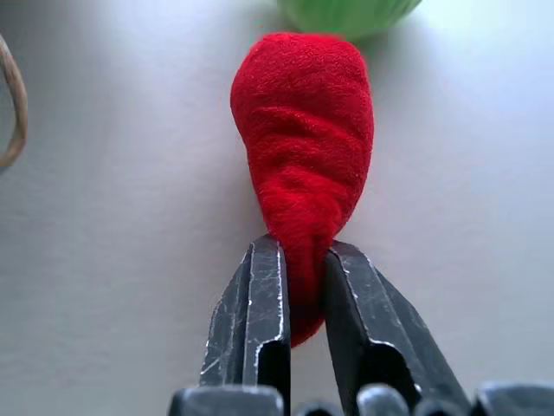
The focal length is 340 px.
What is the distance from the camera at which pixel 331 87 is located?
97 millimetres

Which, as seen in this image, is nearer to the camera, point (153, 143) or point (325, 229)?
point (325, 229)

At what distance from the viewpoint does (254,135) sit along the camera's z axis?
10.3 centimetres

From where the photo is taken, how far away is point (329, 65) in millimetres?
98

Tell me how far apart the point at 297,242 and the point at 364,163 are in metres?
0.033

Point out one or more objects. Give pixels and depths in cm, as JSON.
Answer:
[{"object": "red chili pepper", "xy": [304, 147], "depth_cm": 9.5}]

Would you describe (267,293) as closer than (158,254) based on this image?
Yes

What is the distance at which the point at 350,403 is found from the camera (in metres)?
0.065

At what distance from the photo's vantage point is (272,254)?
7.9 centimetres

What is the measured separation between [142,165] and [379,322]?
0.106 metres

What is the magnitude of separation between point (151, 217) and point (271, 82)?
0.065 m

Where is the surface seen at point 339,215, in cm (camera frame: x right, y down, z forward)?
(1.8, 0.2, 9.1)

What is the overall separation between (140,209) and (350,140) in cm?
8.0

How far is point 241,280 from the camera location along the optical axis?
71 mm

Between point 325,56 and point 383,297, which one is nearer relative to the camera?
point 383,297

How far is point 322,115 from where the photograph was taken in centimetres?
9.7

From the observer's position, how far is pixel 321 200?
8.9 cm

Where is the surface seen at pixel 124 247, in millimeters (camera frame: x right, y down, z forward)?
(-53, 14, 121)
